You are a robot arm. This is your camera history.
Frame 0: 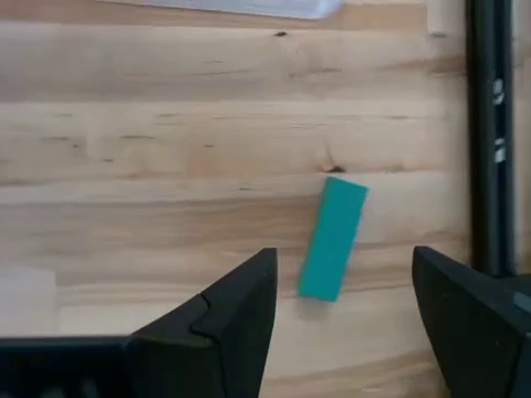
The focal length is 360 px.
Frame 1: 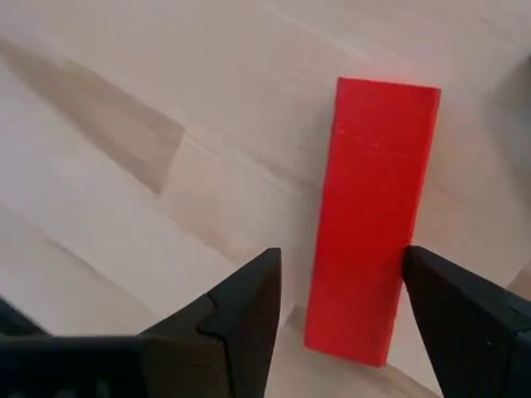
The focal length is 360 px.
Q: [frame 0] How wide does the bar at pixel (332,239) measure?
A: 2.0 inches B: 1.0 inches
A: B
